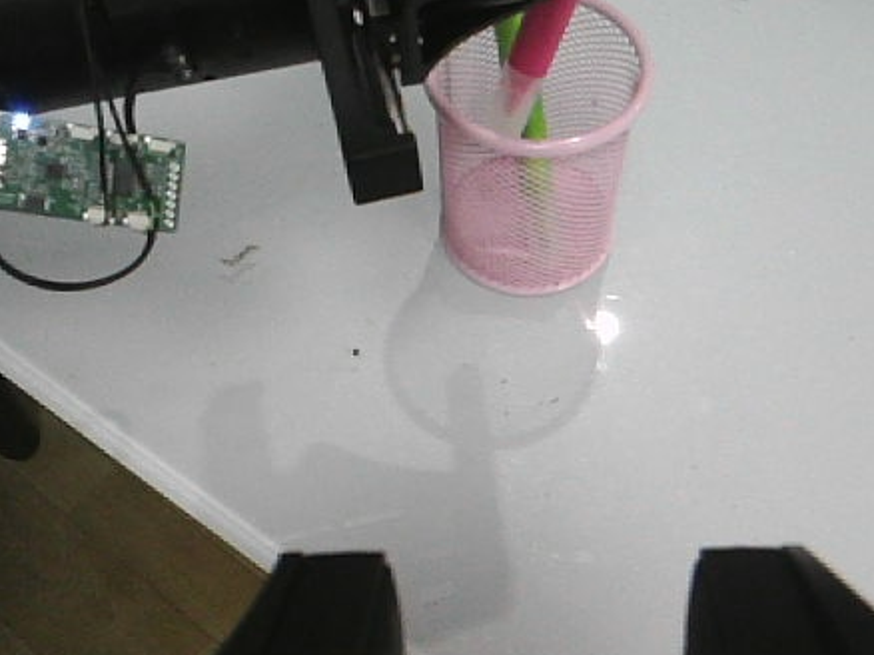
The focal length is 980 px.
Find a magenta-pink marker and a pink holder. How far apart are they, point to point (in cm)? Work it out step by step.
Magenta-pink marker: pixel (515, 76), depth: about 36.0 cm
Pink holder: pixel (529, 206), depth: about 38.9 cm
Difference across the image: about 4.3 cm
Depth difference = 38.9 - 36.0 = 2.9 cm
Distance = sqrt(difference across the image^2 + depth difference^2) = sqrt(4.3^2 + 2.9^2) = 5.2 cm
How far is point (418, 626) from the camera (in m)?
0.365
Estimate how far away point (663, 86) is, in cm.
51.3
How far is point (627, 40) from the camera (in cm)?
39.1
